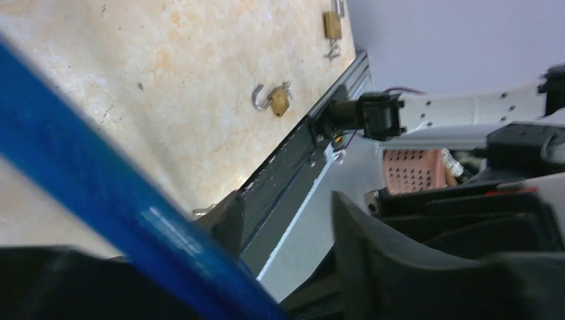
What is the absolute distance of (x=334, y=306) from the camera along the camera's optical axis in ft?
0.45

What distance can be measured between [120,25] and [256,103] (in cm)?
19.0

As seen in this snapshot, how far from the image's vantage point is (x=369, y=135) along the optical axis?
0.54 metres

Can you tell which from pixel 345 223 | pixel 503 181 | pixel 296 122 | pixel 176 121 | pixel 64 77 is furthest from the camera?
pixel 296 122

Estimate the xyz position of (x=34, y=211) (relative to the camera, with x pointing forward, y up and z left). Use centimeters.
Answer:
(20.0, -3.6, 17.7)

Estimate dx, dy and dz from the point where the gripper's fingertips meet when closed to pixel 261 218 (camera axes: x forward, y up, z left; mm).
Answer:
(269, -65, 37)

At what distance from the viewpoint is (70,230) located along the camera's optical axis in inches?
8.59

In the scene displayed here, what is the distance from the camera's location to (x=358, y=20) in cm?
76.4

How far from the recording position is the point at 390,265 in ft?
0.20

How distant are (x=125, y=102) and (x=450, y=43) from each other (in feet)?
2.43

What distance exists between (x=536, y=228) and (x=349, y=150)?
23.56 inches

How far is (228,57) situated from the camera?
355 mm

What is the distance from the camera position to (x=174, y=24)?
0.29 m

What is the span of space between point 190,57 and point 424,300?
317mm

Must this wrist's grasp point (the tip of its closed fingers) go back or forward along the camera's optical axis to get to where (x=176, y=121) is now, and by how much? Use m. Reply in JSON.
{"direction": "forward", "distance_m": 0.146}

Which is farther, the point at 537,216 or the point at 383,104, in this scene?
the point at 383,104

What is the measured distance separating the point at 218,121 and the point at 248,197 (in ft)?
0.36

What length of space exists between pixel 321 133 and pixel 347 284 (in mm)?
460

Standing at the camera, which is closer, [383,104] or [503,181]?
[503,181]

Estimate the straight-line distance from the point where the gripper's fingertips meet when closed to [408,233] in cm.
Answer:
7.0

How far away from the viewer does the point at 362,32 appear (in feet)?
2.55

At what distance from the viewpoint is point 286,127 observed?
473 mm

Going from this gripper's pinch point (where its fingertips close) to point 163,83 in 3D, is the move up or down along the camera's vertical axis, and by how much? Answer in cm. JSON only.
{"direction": "up", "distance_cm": 9.5}

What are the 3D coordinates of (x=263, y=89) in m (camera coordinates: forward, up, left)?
(0.418, 0.103, 0.034)

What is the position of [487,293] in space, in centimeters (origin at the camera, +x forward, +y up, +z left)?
(3.7, -1.8, -2.6)

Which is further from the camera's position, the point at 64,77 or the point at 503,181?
the point at 64,77

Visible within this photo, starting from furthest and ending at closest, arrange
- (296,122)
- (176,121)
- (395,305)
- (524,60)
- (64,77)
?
(524,60)
(296,122)
(176,121)
(64,77)
(395,305)
